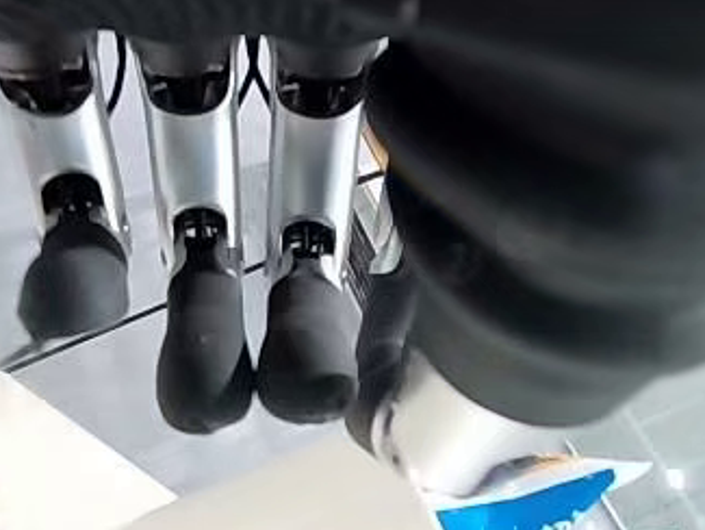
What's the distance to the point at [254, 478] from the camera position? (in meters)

0.226 meters

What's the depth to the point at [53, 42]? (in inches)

3.5 inches

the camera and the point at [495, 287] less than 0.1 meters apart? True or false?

True

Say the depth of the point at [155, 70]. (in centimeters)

11.9 centimeters

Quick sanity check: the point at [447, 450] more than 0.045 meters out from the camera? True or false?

True

